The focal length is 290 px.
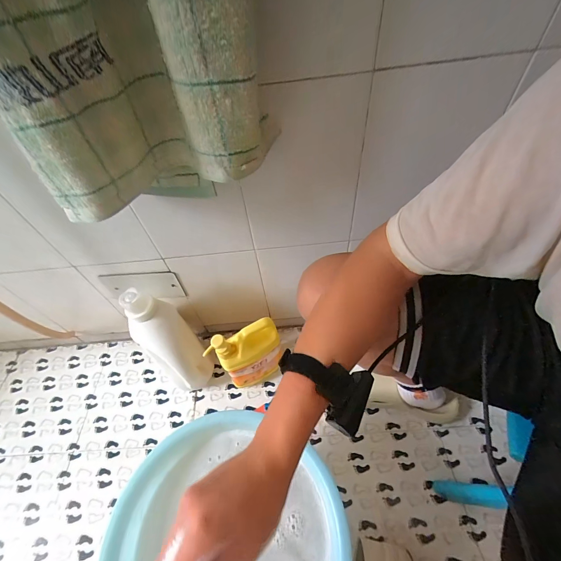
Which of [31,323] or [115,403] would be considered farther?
[115,403]

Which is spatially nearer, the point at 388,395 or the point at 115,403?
the point at 388,395

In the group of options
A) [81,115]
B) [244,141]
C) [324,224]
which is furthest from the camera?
[324,224]

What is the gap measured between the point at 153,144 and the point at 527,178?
39.8cm

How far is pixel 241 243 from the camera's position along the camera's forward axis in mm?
608

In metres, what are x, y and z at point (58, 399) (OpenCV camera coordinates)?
(-0.632, 0.339, 0.813)

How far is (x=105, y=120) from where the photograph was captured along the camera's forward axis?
1.026 ft

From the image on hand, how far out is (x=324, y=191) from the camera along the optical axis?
53.4cm

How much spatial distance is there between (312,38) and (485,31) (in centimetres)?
20.6

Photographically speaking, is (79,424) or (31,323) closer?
(31,323)

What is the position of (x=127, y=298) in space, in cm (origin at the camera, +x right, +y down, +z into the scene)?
(-30.9, 3.7, 57.7)

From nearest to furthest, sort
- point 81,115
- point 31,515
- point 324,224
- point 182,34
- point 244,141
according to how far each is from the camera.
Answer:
point 182,34
point 81,115
point 244,141
point 324,224
point 31,515

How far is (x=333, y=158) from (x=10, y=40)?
394mm

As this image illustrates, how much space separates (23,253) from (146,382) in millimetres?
446

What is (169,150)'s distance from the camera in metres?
0.398

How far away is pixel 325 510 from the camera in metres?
0.437

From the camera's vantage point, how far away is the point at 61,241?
569 mm

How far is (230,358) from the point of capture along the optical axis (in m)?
0.638

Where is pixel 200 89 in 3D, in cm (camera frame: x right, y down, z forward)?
(-8.3, -19.8, 29.7)

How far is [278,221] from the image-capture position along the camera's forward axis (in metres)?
0.576

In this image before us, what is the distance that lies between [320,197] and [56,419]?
0.902 m

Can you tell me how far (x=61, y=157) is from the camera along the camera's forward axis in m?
0.303

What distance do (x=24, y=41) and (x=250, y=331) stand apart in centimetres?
53.0
